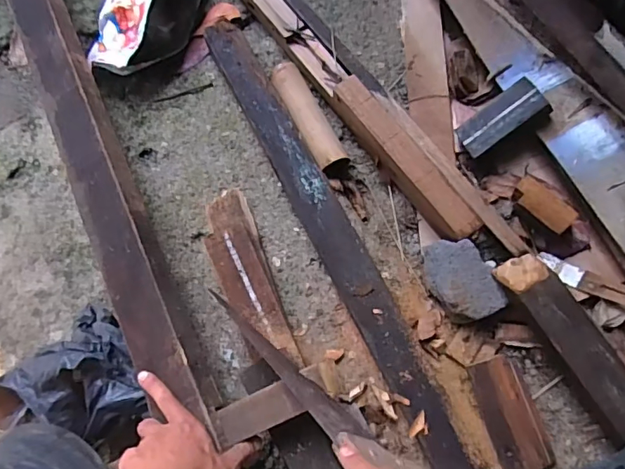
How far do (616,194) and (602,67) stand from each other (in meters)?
0.160

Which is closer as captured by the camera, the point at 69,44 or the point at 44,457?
the point at 44,457

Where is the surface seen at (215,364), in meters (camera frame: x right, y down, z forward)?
(-0.135, 0.182, 0.697)

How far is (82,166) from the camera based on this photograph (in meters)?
0.614

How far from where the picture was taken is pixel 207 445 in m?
0.477

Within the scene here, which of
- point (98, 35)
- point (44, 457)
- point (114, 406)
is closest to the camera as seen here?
point (44, 457)

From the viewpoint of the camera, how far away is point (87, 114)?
2.059 feet

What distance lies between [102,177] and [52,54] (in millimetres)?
204

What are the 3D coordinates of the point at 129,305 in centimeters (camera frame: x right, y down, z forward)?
(-20.7, 8.1, 56.5)

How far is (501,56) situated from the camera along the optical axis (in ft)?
2.339

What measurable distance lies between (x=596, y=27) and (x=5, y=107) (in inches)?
35.55

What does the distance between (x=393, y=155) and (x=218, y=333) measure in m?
0.351

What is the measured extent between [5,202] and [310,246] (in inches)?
18.89

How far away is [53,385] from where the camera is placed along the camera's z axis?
0.580 metres

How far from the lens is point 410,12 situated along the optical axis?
789 millimetres

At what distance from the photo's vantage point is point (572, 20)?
2.102 ft

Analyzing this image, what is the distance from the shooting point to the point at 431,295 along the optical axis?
705 mm

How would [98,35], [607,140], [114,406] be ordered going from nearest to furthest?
[114,406], [607,140], [98,35]

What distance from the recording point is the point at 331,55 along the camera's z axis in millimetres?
761

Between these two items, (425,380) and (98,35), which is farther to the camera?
(98,35)

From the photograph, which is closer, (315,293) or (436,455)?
(436,455)

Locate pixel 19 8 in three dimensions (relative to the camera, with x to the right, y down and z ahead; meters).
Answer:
(-0.410, -0.316, 0.699)

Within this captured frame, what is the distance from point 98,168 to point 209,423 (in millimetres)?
328
